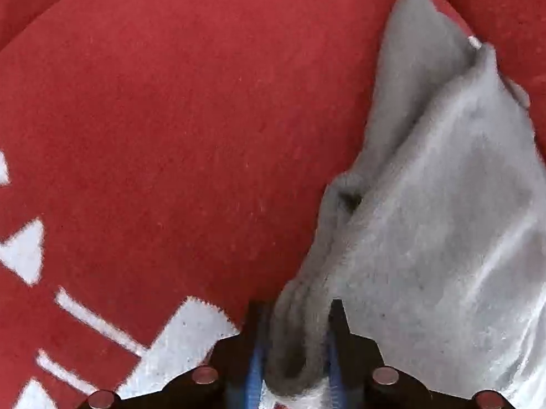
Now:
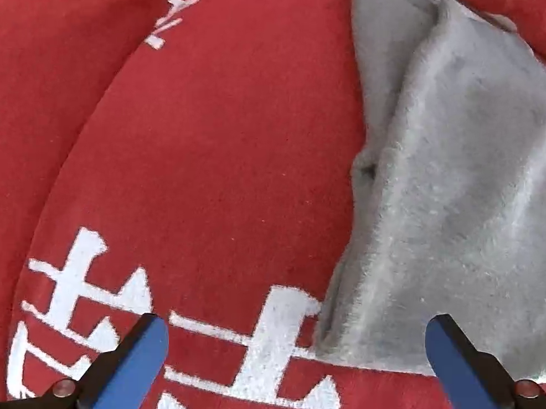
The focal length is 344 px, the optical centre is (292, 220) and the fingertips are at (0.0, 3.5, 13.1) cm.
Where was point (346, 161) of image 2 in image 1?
[323, 173]
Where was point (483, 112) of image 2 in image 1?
[480, 170]
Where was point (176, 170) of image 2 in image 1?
[125, 111]
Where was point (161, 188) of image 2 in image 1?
[99, 127]
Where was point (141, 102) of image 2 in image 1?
[116, 10]
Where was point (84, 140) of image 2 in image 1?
[32, 32]
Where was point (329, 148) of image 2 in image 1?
[309, 151]
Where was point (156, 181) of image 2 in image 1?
[94, 116]
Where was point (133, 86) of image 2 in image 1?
out of view
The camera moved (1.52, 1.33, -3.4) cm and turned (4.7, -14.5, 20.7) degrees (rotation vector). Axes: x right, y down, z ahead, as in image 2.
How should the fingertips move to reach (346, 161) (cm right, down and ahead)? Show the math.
Same point in image 1: (323, 173)
Lens distortion: small
With the camera's turn undone = (323, 173) rotated by (-4.7, 14.5, -20.7) degrees = (397, 175)
Disparity in x = 397 - 346 = 51 px
Pixels from centre = 397 - 292 = 105 px
Depth = (focal length · move right - pixels from centre · move ahead) / disparity = (344 · 1.52 - 105 · (-3.4)) / 51 = (522.88 - (-357)) / 51 = 879.88 / 51 = 17.3 cm
Right of the camera = (x - centre x) · depth / focal length = (346 - 292) · 17.3 / 344 = 2.7 cm
Down from the camera = (y - centre y) · depth / focal length = (161 - 220) · 17.3 / 344 = -3.0 cm
Offset = (right, down, depth) - fingertips = (2.7, -3.0, 17.3) - (0.0, 3.5, 13.1) = (2.7, -6.5, 4.2) cm
Between the fingers? no
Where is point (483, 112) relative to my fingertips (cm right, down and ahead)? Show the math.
Same point in image 1: (480, 170)
Lens distortion: too large to triangulate
Depth by eye ≈ 19.5 cm
Right of the camera ≈ 12.7 cm
Down from the camera ≈ -7.2 cm
Offset = (right, down, depth) - fingertips = (12.7, -7.2, 19.5) - (0.0, 3.5, 13.1) = (12.7, -10.7, 6.4) cm
Between the fingers? no
